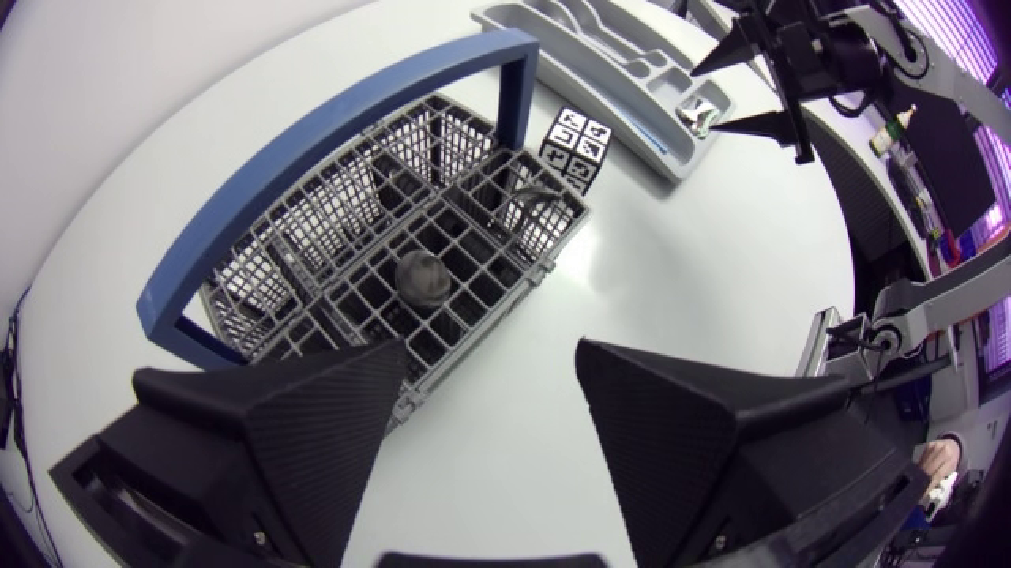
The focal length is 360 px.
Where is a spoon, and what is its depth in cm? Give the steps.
Pixel: (422, 280)
Opposite edges: (404, 257), (439, 306)
Span in pixels = sqrt((439 - 404)**2 + (306 - 257)**2) = 60 px
Real span ~ 3.0 cm
Depth = focal length * real span / span in pixels = 360 * 3.0 / 60 = 18.0 cm
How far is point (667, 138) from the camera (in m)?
0.414
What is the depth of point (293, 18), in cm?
43.4
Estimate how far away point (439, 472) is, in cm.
24.7
